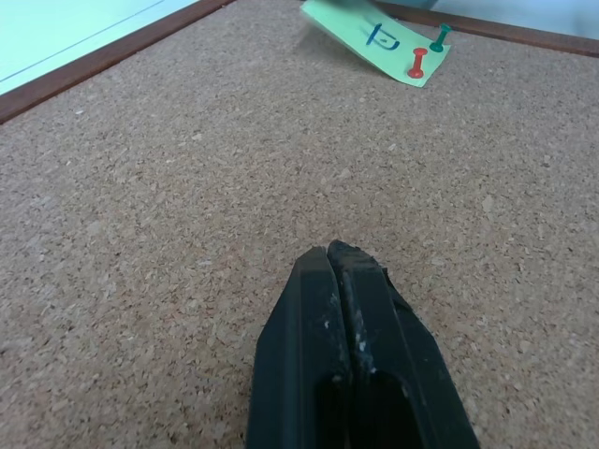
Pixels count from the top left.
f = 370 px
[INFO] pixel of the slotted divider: slotted divider not found
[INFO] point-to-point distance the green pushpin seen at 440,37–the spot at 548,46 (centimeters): 6.6
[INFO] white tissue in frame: 0
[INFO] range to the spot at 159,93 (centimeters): 17.1
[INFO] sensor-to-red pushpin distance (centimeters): 18.7
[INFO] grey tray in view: 0
